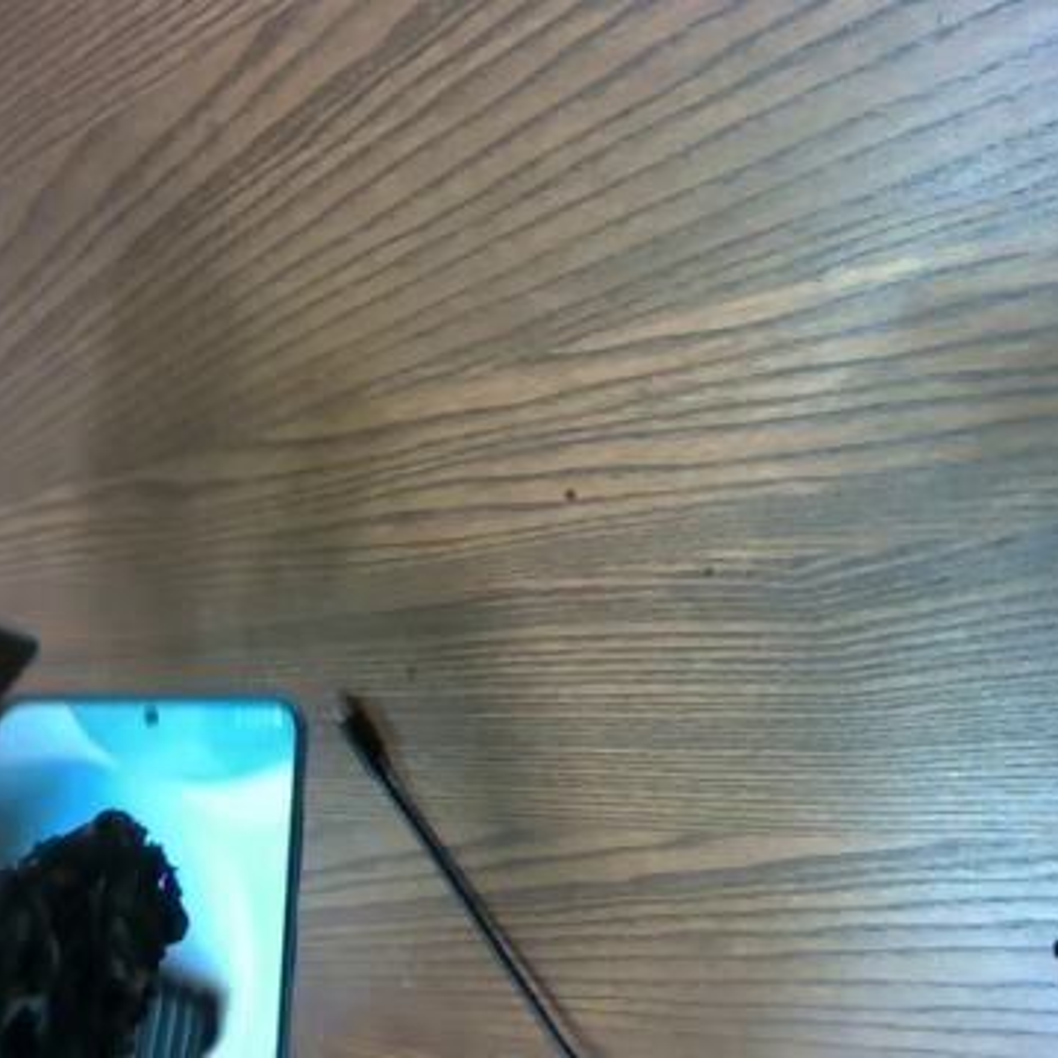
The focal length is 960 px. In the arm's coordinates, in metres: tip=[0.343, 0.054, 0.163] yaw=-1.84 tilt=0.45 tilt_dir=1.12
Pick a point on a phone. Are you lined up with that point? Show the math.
Phone: pixel (192, 762)
Going straight down, the gripper lands at: (938, 451)
Error right in the image ≈ -0.157 m
Error up in the image ≈ -0.073 m
Image right, in the arm's axes = (cos(yaw), sin(yaw)) = (cos(-1.84), sin(-1.84)) = (-0.266, -0.964)
Image up, in the arm's axes = (-sin(yaw), cos(yaw)) = (0.964, -0.266)
Move = error right × image right + error up × image up = -0.157 × (-0.266, -0.964) + (-0.073) × (0.964, -0.266) = (-0.029, 0.171) m
New position = tip + move = (0.343, 0.054) + (-0.029, 0.171) = (0.314, 0.225) m
Length of the move = √((-0.029)² + 0.171²) = 0.173 m
Lined up (within 0.02 m)? 0.173 ≥ 0.02, so no
